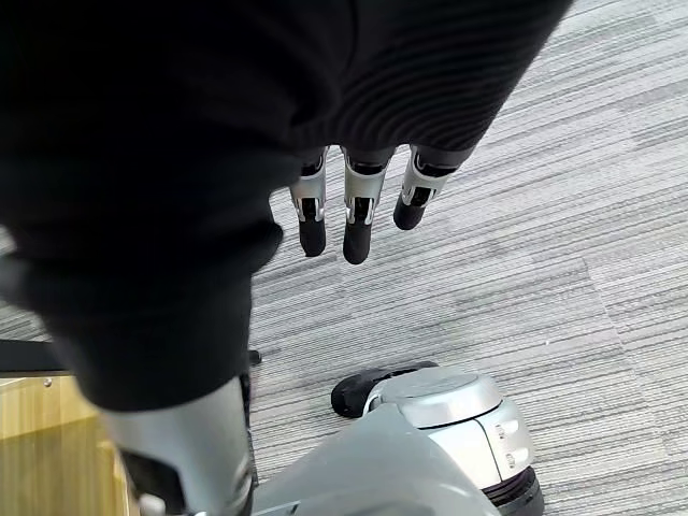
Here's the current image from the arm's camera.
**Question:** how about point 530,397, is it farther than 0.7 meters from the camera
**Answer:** No

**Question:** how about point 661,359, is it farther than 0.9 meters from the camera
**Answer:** No

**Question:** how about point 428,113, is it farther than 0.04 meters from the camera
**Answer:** Yes

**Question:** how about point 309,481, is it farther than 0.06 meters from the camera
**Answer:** Yes

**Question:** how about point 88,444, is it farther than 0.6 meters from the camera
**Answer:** No

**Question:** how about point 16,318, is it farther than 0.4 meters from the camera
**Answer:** Yes

